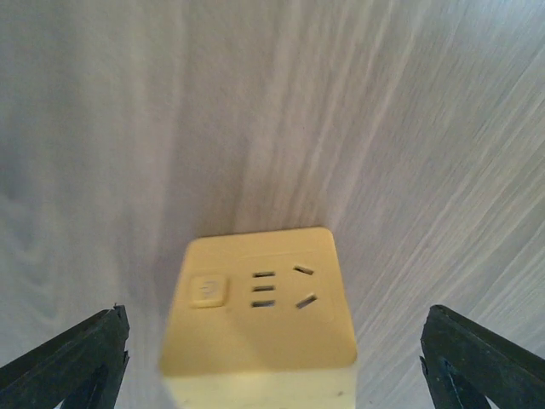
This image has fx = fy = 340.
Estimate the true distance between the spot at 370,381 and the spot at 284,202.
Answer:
About 16.3 centimetres.
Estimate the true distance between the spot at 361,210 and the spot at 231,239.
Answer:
About 5.4 centimetres.
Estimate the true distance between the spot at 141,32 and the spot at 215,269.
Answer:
About 8.0 centimetres.
